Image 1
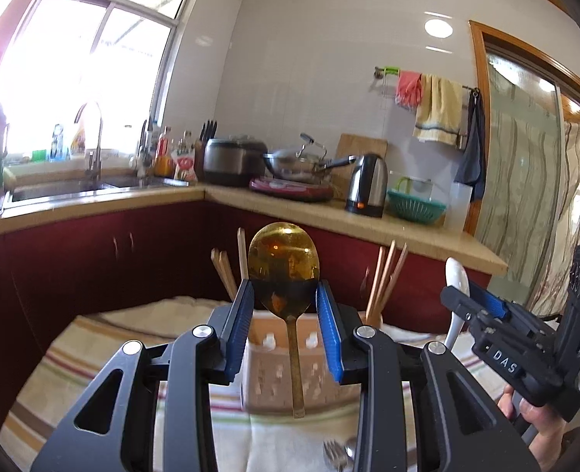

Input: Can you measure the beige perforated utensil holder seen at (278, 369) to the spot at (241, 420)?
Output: 0.118 m
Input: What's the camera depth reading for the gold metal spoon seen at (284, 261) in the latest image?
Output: 0.119 m
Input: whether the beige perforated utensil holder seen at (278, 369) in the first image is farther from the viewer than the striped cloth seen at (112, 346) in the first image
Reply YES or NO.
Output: NO
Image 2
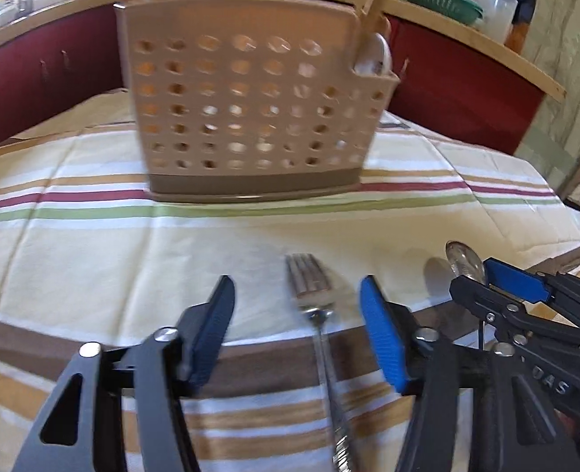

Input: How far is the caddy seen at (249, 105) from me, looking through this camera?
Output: 0.150 m
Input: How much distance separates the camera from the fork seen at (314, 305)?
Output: 0.151 m
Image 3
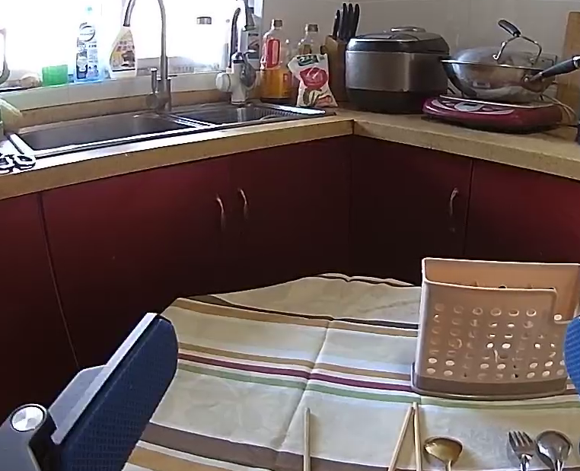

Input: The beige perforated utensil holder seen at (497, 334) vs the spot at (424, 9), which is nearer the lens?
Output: The beige perforated utensil holder seen at (497, 334)
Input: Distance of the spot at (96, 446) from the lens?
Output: 0.082 m
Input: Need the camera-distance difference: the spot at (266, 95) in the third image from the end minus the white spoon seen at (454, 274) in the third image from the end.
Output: 1.152 m
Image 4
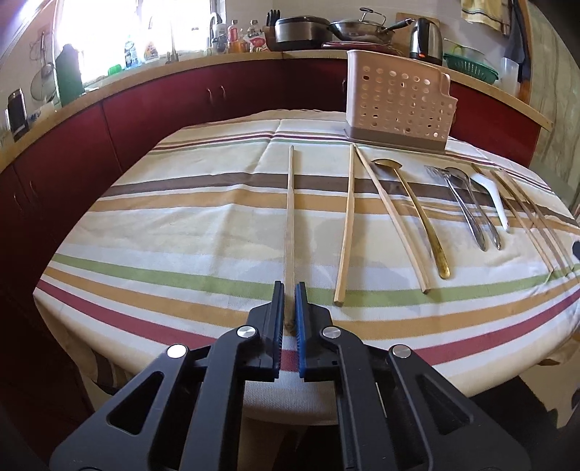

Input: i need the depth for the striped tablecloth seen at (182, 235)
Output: 0.174 m
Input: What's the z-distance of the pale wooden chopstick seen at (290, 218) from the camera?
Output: 0.185 m
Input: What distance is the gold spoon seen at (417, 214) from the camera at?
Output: 0.186 m
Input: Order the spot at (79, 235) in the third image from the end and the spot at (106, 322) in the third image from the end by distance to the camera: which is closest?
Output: The spot at (106, 322) in the third image from the end
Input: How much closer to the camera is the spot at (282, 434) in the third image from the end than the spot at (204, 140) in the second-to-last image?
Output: 0.795 m
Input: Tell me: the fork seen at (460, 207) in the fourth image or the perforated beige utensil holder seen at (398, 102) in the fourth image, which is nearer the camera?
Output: The fork
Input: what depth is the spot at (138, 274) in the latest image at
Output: 0.144 m
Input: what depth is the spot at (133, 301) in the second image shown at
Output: 0.142 m
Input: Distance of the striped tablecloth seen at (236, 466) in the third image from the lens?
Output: 0.410 m
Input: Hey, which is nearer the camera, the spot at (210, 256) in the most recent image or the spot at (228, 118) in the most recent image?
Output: The spot at (210, 256) in the most recent image
